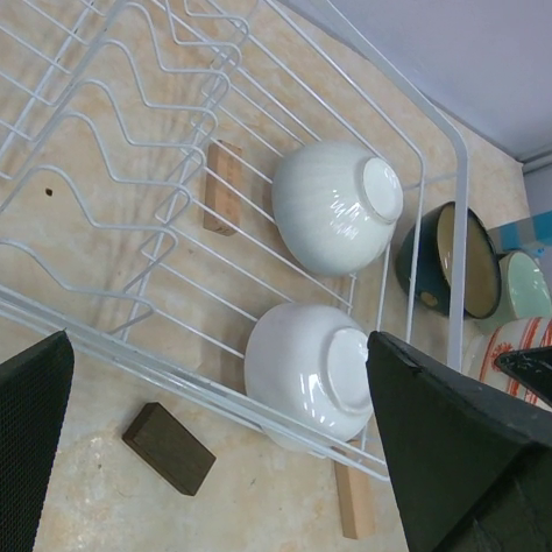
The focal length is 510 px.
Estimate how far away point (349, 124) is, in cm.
55.5
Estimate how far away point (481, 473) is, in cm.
8.4
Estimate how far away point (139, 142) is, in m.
0.375
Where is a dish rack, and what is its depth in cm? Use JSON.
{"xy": [7, 181], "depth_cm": 31.3}
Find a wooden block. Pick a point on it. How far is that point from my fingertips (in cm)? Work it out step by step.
Where the fingertips would meet: at (220, 345), depth ≈ 14.9 cm
Wooden block: at (158, 437), depth ≈ 31.9 cm
Ahead = object depth - fingertip depth = 31.9 - 14.9 = 17.0 cm
Right of the fingertips ≈ -3.9 cm
Down from the fingertips ≈ 8.1 cm
Straight-line distance = √(ahead² + right² + down²) = √(17.0² + (-3.9)² + 8.1²) = 19.2 cm
